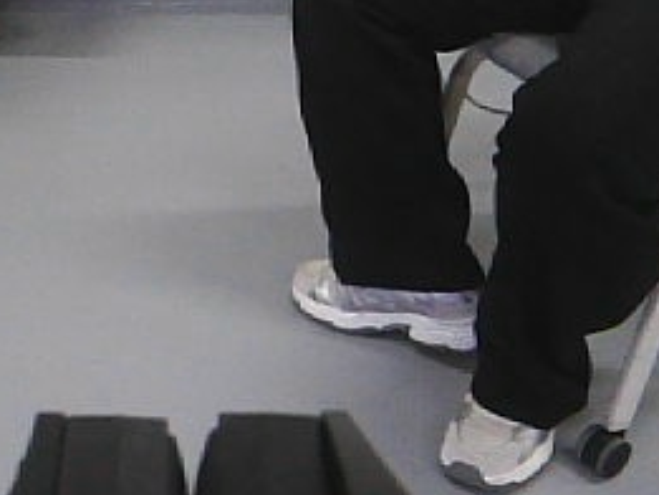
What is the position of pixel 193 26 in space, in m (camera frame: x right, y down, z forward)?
(-0.283, -0.460, 2.575)

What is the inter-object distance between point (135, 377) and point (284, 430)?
1.490m

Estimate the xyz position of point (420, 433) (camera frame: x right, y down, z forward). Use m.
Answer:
(0.105, 0.220, 1.524)

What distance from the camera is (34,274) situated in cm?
176.6

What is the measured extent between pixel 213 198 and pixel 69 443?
187.1 centimetres

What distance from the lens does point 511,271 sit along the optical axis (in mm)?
1319

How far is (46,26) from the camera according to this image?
2543mm

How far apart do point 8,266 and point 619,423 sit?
858 millimetres

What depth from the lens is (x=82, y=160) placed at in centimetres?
205.8

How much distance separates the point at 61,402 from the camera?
1513 millimetres

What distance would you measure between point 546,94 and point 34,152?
111.3 cm

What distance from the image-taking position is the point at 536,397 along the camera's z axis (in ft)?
4.669

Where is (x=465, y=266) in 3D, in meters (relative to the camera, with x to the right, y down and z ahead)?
(0.172, 0.024, 1.638)

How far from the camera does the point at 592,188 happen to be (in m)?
1.202

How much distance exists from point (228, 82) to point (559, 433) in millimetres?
1071

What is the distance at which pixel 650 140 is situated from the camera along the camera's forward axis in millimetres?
1192

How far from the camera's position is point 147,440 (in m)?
0.115

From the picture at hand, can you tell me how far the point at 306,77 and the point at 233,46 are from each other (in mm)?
950
